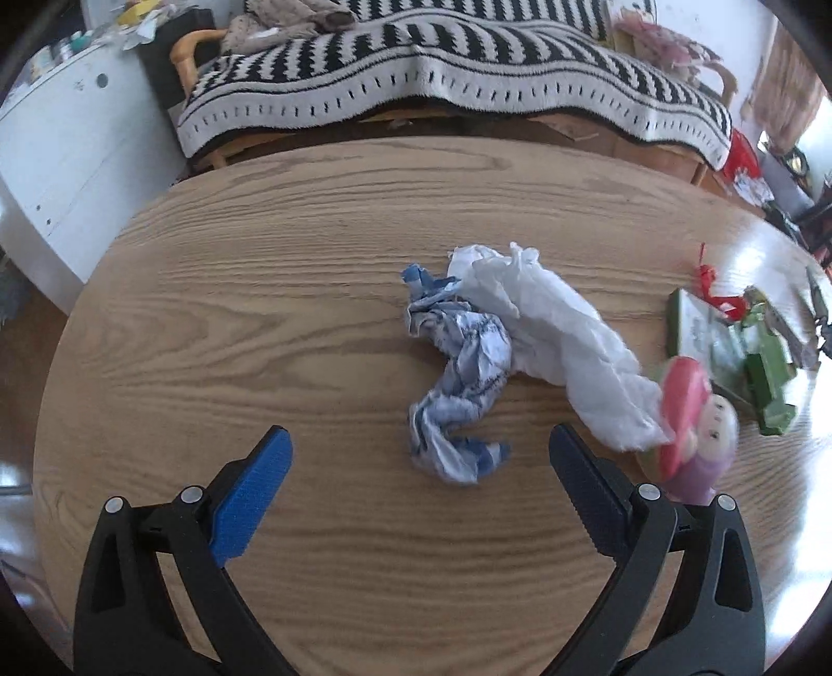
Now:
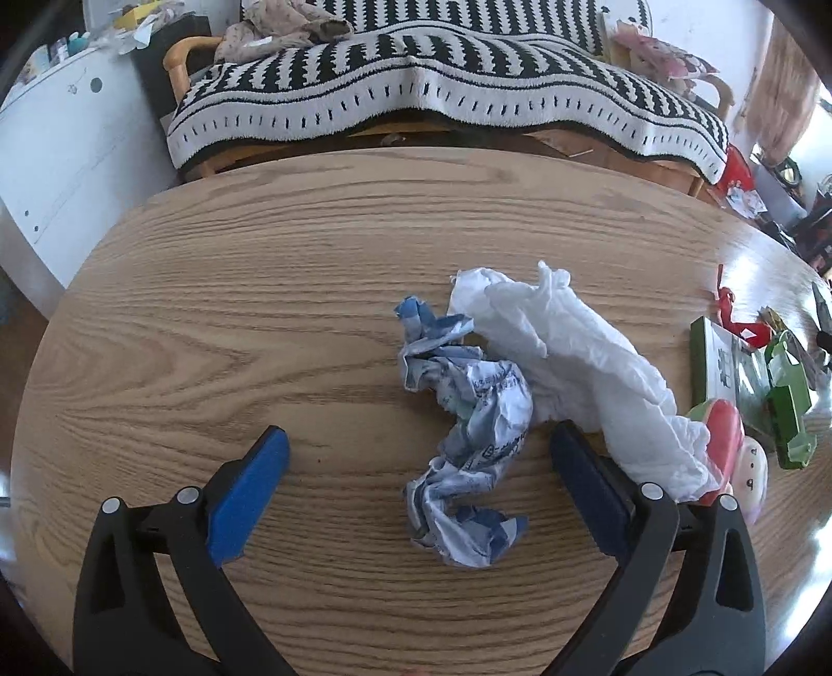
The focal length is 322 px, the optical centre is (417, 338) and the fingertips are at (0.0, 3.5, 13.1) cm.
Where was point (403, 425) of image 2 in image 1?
[409, 369]
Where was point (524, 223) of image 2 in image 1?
[519, 205]
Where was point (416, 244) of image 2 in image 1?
[421, 223]
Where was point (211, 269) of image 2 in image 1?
[240, 248]
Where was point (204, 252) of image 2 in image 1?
[232, 234]
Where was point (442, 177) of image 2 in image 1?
[444, 164]
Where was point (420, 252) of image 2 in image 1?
[425, 231]
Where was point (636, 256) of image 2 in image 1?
[622, 235]
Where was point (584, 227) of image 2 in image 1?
[573, 208]
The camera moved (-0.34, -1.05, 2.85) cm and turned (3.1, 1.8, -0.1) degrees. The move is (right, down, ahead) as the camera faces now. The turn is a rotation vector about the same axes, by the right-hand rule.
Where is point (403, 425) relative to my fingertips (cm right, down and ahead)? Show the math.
In image 1: (409, 369)
Lens distortion: small
Without the rotation = (409, 369) rotated by (-3.1, -1.8, 0.1) degrees = (399, 387)
Shift in y = 387 − 425 = -38 px
Pixels from centre = 387 − 338 = 49 px
Depth = (focal length × move down − pixels from centre × move ahead) / shift = (322 × (-1.05) − 49 × 2.85) / (-38) = (-338.1 − 139.65) / (-38) = -477.75 / (-38) = 12.6 cm
Right of the camera = (x − centre x) × depth / focal length = (403 − 417) × 12.6 / 322 = -0.5 cm
Down from the camera = (y − centre y) × depth / focal length = (425 − 338) × 12.6 / 322 = 3.4 cm
Offset = (right, down, depth) − fingertips = (-0.5, 3.4, 12.6) − (0.0, 3.5, 13.1) = (-0.5, -0.1, -0.5) cm
If I closed now, would that point be between the fingertips? yes
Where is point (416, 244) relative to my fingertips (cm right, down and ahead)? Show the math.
In image 1: (421, 223)
Lens distortion: small
Without the rotation = (421, 223) rotated by (-3.1, -1.8, 0.1) degrees = (411, 242)
Shift in x = 411 − 416 = -5 px, too small to triangulate
Estimated depth ≈ 17.3 cm
Right of the camera ≈ -0.1 cm
Down from the camera ≈ -5.2 cm
Offset = (right, down, depth) − fingertips = (-0.1, -5.2, 17.3) − (0.0, 3.5, 13.1) = (-0.1, -8.7, 4.2) cm
If I closed now, would that point be between the fingertips? no
